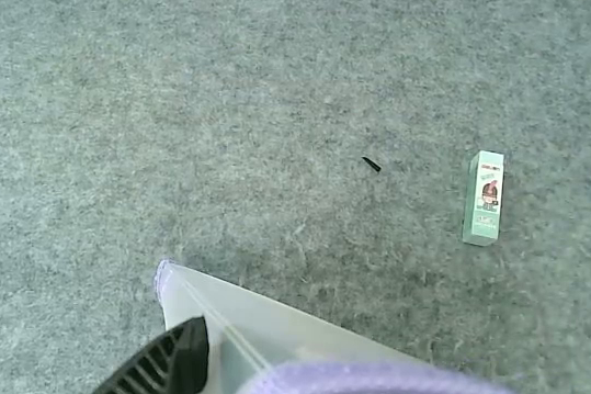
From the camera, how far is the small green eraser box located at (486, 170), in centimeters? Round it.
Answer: 28 centimeters
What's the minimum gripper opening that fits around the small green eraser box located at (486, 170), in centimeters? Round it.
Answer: 2 centimeters
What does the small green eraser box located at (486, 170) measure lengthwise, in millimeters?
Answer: 52 millimeters
